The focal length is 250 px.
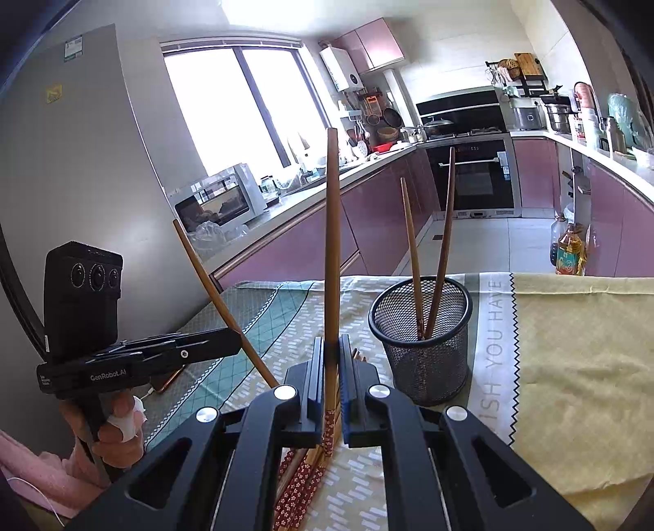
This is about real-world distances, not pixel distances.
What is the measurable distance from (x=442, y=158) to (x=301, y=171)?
1.298m

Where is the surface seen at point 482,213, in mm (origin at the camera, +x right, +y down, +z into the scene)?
(1430, -647, 1963)

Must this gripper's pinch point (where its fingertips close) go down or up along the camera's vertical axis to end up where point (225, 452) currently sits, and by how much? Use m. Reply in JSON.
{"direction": "down", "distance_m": 0.019}

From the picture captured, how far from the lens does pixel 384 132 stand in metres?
2.297

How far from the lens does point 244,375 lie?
1.129 ft

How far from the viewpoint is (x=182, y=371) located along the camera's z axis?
1.319 ft

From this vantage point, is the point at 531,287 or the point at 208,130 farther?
the point at 208,130

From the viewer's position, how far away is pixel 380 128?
231.1 cm

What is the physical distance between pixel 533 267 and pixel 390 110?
2.165 meters

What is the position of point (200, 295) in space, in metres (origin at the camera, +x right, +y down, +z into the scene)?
(-0.341, 0.033, 0.607)

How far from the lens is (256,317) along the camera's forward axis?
1.553 ft

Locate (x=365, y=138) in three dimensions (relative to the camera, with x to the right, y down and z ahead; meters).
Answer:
(0.361, -1.409, 2.149)

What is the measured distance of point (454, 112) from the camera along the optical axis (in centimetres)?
180.5

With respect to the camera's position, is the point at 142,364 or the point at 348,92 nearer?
the point at 142,364

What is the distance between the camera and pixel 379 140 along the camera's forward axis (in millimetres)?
2313

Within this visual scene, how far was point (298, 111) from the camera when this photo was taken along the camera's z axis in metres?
1.829

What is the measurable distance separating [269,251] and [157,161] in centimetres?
84.5

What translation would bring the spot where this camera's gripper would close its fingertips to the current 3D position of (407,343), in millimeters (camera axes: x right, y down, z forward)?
(55, 7, 40)

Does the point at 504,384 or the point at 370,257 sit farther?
the point at 370,257

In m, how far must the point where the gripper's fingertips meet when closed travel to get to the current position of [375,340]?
0.199

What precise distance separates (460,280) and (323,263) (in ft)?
2.659

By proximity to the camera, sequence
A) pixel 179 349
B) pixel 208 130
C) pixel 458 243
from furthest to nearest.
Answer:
pixel 458 243 > pixel 208 130 > pixel 179 349

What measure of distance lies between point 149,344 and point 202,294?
48.8 cm

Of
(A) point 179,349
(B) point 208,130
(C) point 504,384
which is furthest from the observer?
(B) point 208,130

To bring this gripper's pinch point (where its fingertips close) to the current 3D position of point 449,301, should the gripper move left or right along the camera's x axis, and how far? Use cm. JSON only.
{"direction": "right", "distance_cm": 10.6}

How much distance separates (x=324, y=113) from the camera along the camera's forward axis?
202.5cm

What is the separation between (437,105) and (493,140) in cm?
76.4
